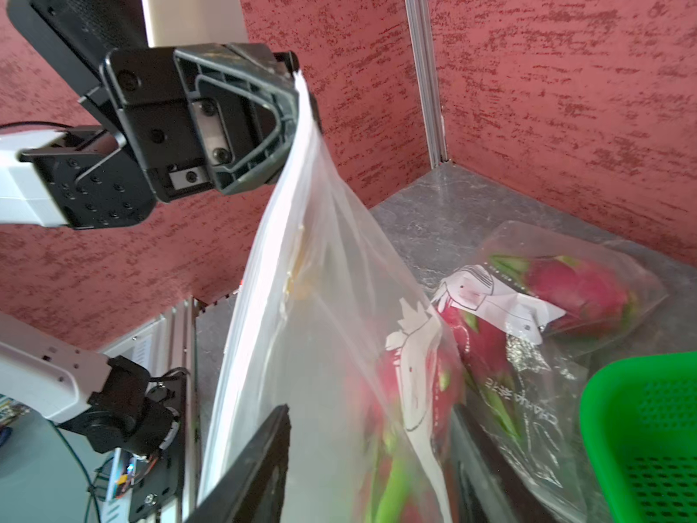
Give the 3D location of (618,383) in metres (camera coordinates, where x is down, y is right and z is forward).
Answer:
(0.102, 0.242, 0.246)

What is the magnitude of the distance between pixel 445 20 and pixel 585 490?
72.8 centimetres

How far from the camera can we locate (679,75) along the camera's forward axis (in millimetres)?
300

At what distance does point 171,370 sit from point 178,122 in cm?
54.8

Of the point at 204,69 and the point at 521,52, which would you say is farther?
the point at 521,52

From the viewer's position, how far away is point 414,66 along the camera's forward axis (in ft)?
2.207

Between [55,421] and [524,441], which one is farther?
[55,421]

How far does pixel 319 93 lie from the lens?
626 mm

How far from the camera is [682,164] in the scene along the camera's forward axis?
0.335 meters

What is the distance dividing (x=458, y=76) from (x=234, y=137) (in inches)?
24.97

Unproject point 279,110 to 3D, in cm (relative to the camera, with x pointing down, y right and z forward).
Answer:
(-5.5, -2.7, 11.6)

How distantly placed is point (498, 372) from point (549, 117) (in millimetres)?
414

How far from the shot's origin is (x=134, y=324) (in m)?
0.722

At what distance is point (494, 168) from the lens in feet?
2.141

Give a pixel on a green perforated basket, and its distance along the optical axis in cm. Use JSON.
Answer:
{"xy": [680, 408], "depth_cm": 24.8}

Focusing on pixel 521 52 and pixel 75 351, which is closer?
pixel 75 351

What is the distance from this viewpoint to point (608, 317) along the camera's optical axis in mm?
308

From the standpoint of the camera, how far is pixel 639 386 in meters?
0.245
